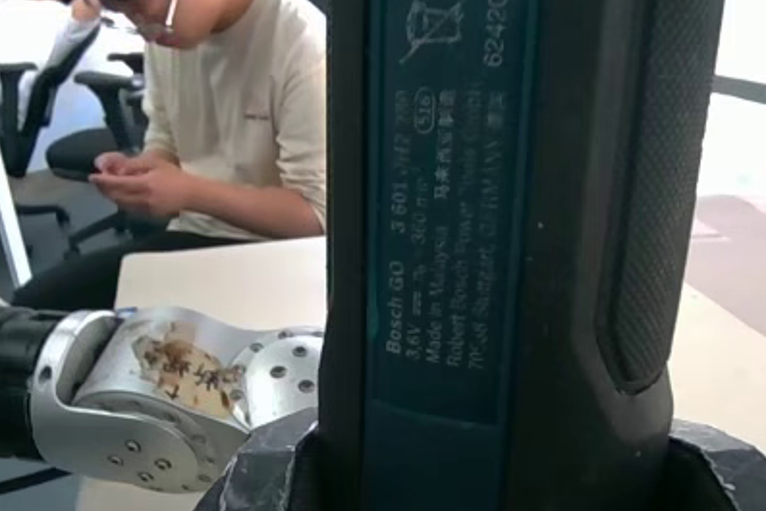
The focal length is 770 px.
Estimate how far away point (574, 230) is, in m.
0.06
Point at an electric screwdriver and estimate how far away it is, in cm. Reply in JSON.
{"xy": [527, 33], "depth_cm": 5.9}
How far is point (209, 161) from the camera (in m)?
1.24
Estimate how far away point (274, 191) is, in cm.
112.0
